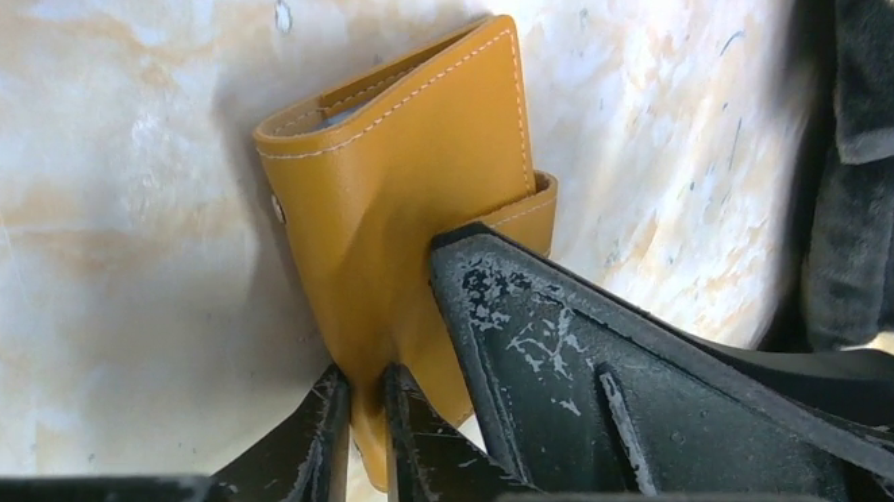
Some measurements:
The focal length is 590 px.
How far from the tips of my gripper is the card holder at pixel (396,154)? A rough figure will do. 2 in
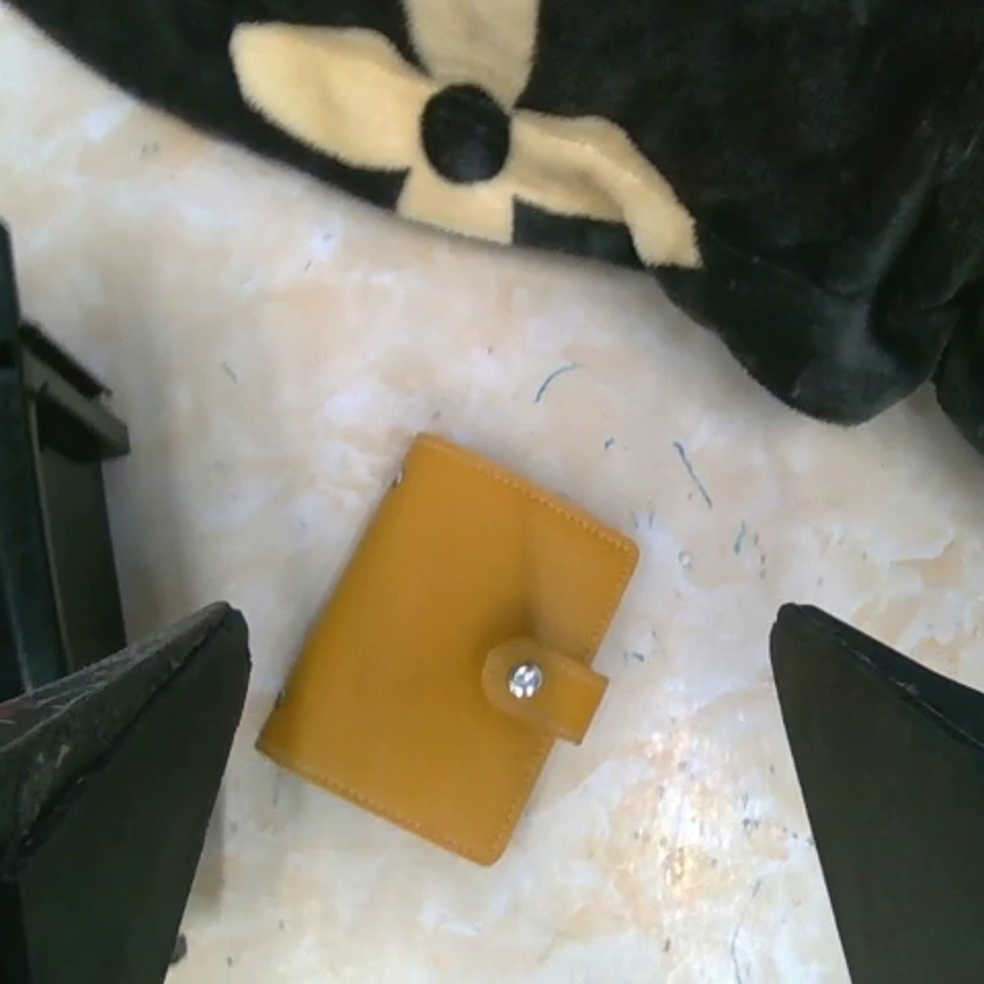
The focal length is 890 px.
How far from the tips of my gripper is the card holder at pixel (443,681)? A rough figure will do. 4 in
